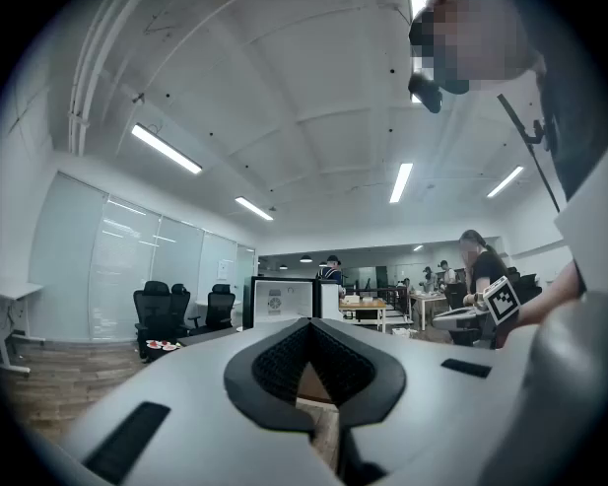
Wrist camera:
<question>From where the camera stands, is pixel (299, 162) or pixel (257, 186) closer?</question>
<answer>Pixel (299, 162) is closest.</answer>
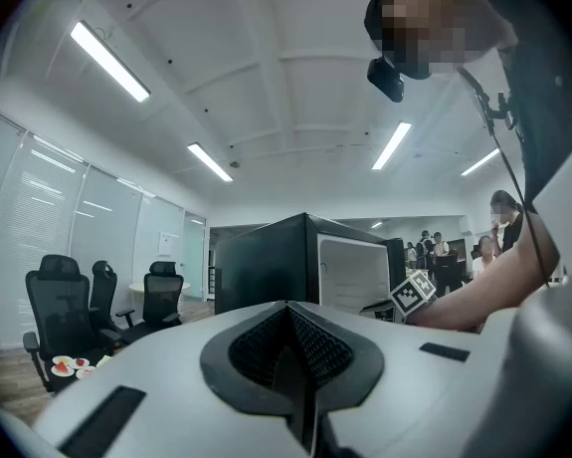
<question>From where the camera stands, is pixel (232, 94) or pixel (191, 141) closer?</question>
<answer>Pixel (232, 94) is closest.</answer>
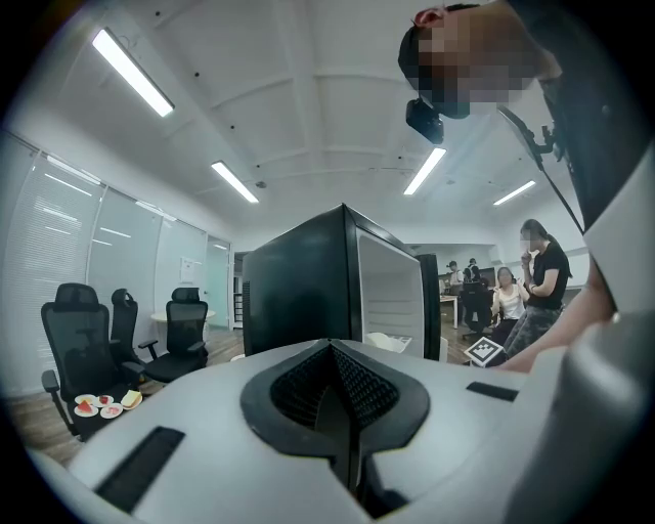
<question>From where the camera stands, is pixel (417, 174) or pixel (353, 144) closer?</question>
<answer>Pixel (417, 174) is closest.</answer>
